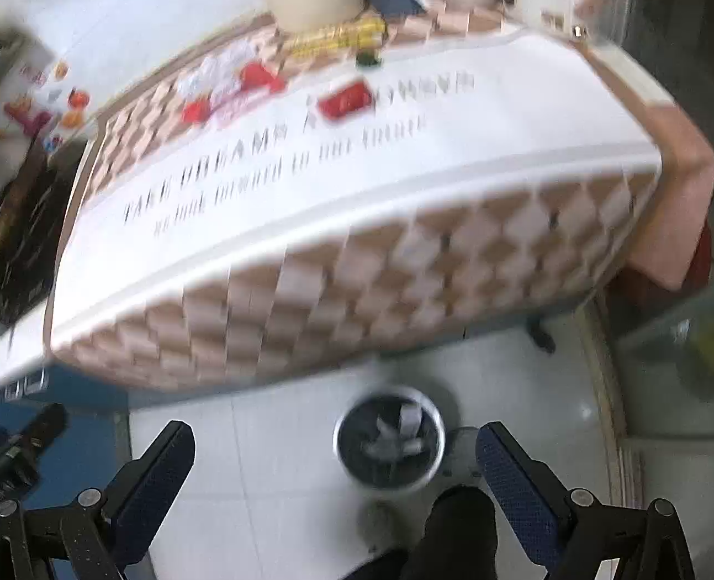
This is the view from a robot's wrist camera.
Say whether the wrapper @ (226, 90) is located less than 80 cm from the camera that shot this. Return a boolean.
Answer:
True
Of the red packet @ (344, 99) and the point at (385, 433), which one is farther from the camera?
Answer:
The point at (385, 433).
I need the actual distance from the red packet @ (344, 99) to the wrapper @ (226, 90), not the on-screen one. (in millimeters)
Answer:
219 mm.
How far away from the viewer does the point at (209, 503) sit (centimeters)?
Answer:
87.6 cm.
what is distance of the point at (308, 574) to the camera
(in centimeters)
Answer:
73.1 cm.
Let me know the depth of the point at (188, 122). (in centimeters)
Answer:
43.2 cm.
